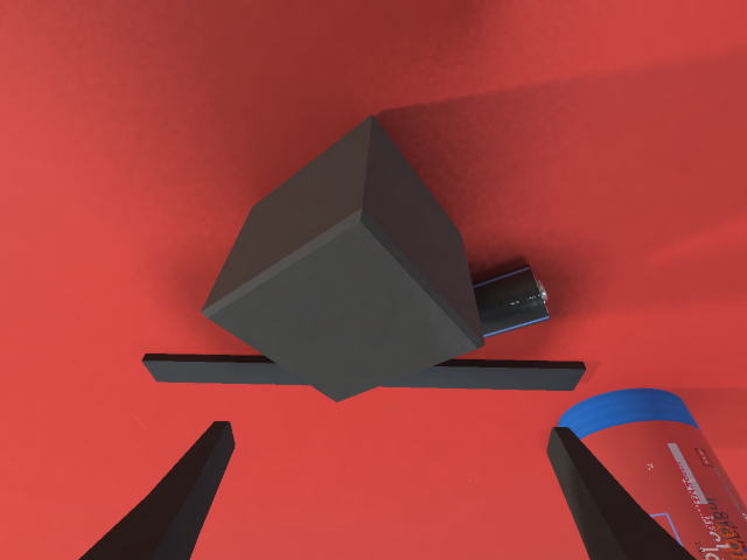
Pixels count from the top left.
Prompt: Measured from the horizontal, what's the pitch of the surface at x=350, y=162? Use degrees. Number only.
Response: 90

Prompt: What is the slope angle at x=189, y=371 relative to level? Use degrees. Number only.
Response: 0

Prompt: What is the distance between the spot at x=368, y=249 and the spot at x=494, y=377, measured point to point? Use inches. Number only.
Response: 5

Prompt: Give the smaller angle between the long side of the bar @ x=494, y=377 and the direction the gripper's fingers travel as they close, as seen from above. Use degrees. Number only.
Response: 0

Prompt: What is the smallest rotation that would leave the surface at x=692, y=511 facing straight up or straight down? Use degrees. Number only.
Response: 90

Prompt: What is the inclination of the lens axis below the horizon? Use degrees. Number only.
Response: 47

